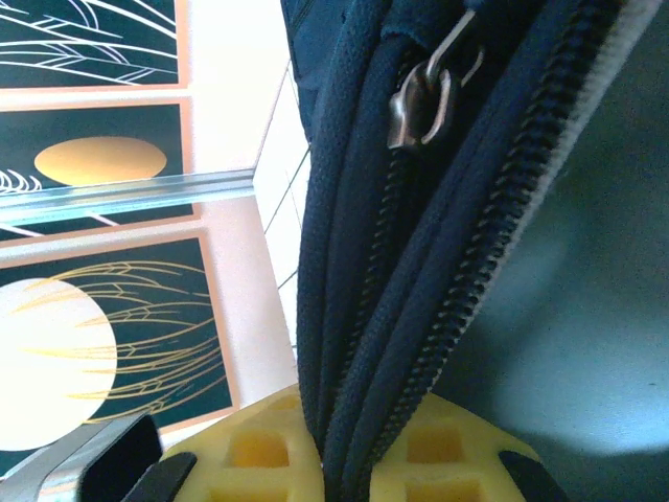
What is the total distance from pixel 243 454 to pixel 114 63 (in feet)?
1.63

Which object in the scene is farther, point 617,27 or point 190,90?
point 190,90

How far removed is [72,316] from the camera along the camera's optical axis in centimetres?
66.2

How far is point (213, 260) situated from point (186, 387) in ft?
0.72

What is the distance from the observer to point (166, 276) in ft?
2.36

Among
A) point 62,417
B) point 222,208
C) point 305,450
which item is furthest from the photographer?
point 222,208

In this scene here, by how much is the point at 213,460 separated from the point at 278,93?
504 millimetres

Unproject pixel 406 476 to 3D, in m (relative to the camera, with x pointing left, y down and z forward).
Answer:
(-0.010, 0.031, 0.057)

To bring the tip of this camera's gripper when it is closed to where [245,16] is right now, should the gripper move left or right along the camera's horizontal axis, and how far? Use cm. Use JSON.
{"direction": "left", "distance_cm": 9.2}

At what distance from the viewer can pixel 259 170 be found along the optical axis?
0.67 meters

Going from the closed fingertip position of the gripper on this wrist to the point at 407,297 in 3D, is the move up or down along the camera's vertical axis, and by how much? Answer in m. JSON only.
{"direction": "up", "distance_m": 0.029}

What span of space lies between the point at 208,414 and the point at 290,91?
1.723 ft

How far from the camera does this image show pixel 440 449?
71mm

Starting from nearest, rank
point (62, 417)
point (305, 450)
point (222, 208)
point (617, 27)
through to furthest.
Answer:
point (617, 27) < point (305, 450) < point (62, 417) < point (222, 208)

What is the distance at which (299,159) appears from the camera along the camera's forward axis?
47.8cm

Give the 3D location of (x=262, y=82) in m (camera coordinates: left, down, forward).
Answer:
(0.092, -0.224, 0.531)

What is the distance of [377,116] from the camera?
5.4cm

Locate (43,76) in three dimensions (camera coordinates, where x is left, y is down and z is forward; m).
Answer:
(0.310, -0.190, 0.436)

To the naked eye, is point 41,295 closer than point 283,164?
No

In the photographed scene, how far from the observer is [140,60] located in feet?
1.47

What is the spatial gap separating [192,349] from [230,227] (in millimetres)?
227

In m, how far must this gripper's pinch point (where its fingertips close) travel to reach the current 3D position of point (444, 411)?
0.03

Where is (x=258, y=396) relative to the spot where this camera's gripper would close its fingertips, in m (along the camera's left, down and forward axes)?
(0.131, 0.208, 0.613)

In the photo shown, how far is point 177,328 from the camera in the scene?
2.308 ft

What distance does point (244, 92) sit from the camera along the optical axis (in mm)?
543

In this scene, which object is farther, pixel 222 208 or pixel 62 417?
pixel 222 208

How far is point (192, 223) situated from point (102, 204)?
0.15 m
